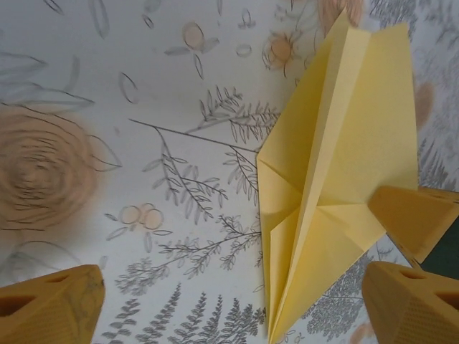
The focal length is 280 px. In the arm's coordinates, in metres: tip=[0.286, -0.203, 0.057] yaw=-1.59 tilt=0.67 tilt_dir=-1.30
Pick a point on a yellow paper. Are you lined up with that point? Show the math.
Yellow paper: at (340, 142)
Spot straight below the gripper: (172, 228)
Gap right in the image ≈ 0.092 m
Gap up in the image ≈ 0.032 m
Image right, in the arm's axes = (cos(yaw), sin(yaw)) = (cos(-1.59), sin(-1.59)) = (-0.019, -1.000)
Image up, in the arm's axes = (-sin(yaw), cos(yaw)) = (1.000, -0.019)
Move = gap right × image right + gap up × image up = 0.092 × (-0.019, -1.000) + 0.032 × (1.000, -0.019) = (0.030, -0.093) m
New position = tip + move = (0.286, -0.203) + (0.030, -0.093) = (0.316, -0.296) m
Length of the move = √(0.030² + (-0.093)²) = 0.098 m
Lined up (within 0.02 m)? 0.098 ≥ 0.02, so no
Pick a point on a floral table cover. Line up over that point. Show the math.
Floral table cover: at (166, 92)
Spot straight below the gripper: (172, 228)
Gap right in the image ≈ 0.001 m
Gap up in the image ≈ 0.060 m
Image right, in the arm's axes = (cos(yaw), sin(yaw)) = (cos(-1.59), sin(-1.59)) = (-0.019, -1.000)
Image up, in the arm's axes = (-sin(yaw), cos(yaw)) = (1.000, -0.019)
Move = gap right × image right + gap up × image up = 0.001 × (-0.019, -1.000) + 0.060 × (1.000, -0.019) = (0.060, -0.002) m
New position = tip + move = (0.286, -0.203) + (0.060, -0.002) = (0.346, -0.205) m
Length of the move = √(0.060² + (-0.002)²) = 0.060 m
Lined up before moving (within 0.02 m)? 0.060 ≥ 0.02, so no
